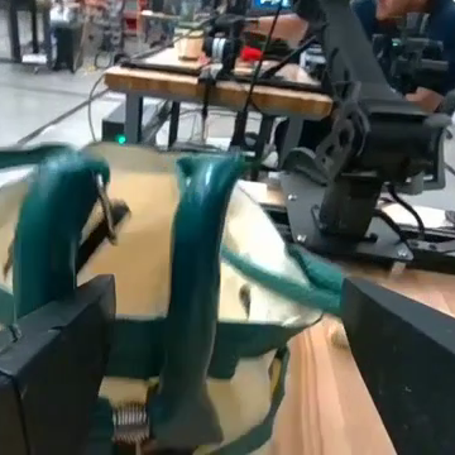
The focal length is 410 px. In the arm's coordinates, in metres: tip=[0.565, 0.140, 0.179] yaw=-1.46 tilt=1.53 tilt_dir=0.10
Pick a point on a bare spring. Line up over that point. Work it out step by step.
Bare spring: pixel (128, 424)
Spot straight below the gripper: (230, 302)
Offset right in the image ≈ -0.025 m
Offset up in the image ≈ -0.001 m
Image right, in the arm's axes = (cos(yaw), sin(yaw)) = (cos(-1.46), sin(-1.46)) = (0.111, -0.994)
Image up, in the arm's axes = (-sin(yaw), cos(yaw)) = (0.994, 0.111)
Move = offset right × image right + offset up × image up = -0.025 × (0.111, -0.994) + (-0.001) × (0.994, 0.111) = (-0.004, 0.025) m
Target = tip + move = (0.565, 0.140) + (-0.004, 0.025) = (0.561, 0.165) m
Distance to move = √((-0.004)² + 0.025²) = 0.025 m
Lined up already (within 0.02 m)? 0.025 ≥ 0.02, so no
